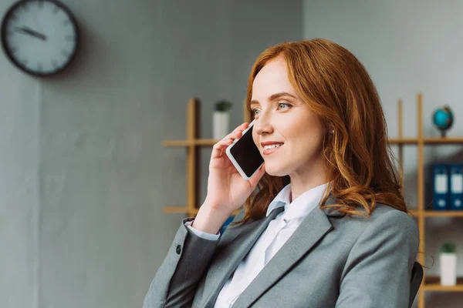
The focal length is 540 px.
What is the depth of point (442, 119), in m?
3.568
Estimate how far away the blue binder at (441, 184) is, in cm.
349.4
